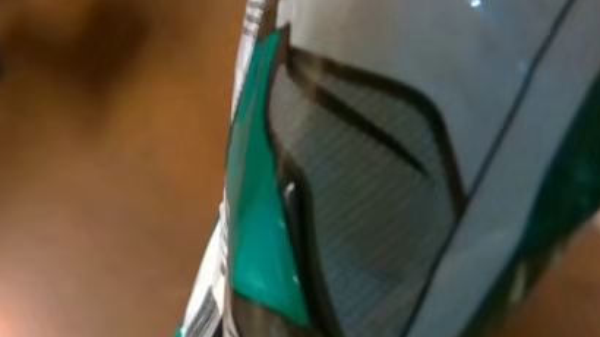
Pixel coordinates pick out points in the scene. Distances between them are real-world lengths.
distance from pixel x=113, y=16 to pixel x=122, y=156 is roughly 152 mm
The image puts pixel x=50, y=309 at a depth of 372 mm.
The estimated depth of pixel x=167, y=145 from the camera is 440 mm.
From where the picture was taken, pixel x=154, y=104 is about 450 mm away.
